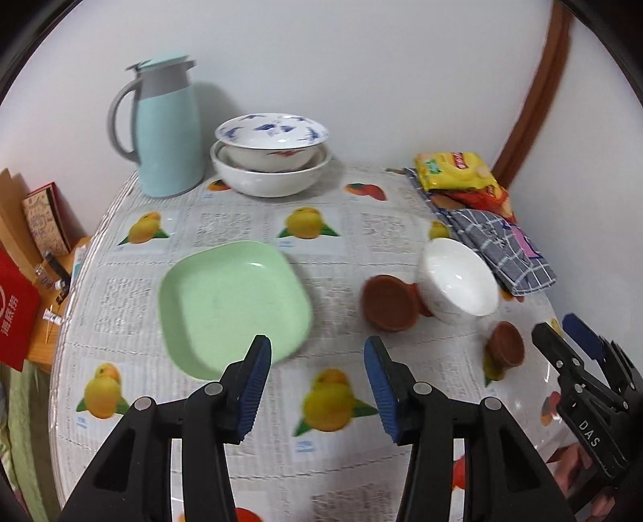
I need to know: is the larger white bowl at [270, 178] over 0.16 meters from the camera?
yes
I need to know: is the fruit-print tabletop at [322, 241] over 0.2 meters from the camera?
yes
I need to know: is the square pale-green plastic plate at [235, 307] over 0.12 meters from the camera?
yes
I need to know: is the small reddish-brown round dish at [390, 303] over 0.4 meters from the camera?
no
